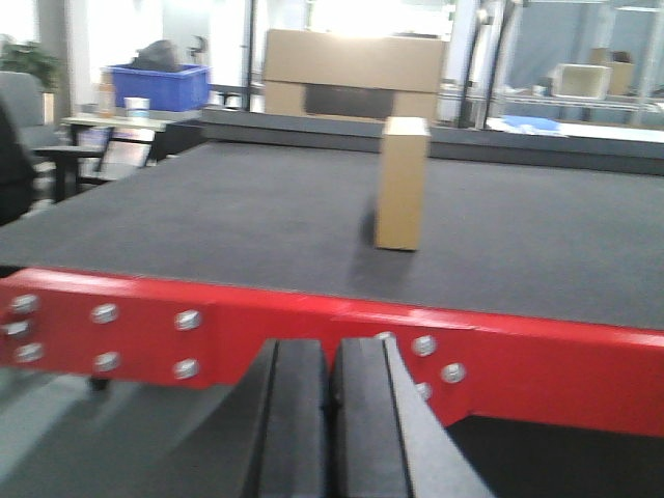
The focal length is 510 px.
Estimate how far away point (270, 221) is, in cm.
73.6
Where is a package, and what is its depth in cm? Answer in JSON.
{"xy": [403, 182], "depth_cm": 55.8}
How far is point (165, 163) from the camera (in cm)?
109.6
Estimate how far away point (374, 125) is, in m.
1.224
